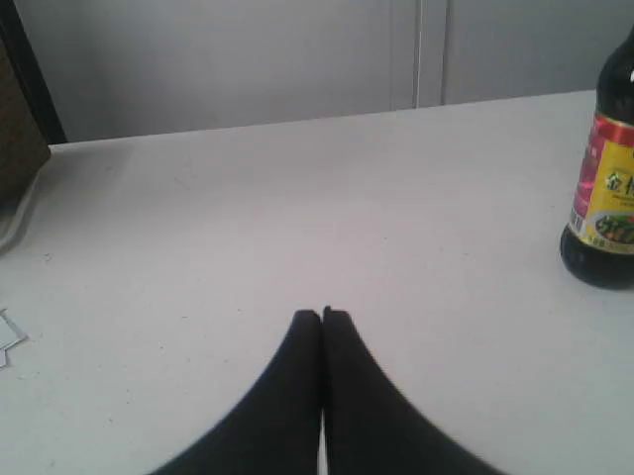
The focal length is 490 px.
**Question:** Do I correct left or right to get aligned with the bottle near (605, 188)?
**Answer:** right

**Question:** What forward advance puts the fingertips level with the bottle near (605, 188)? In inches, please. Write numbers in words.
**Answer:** nine inches

